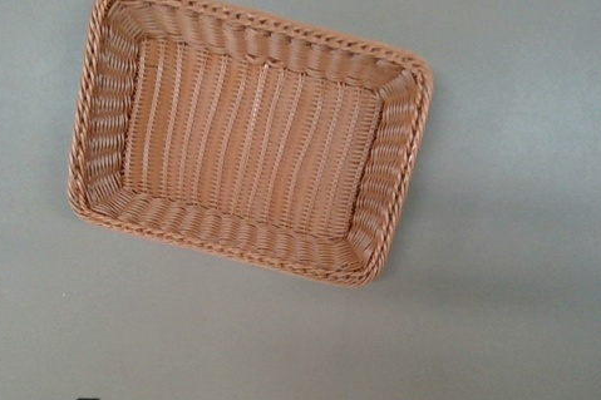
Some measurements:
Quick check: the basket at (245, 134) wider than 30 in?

Nope

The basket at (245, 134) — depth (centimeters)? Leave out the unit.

54.9

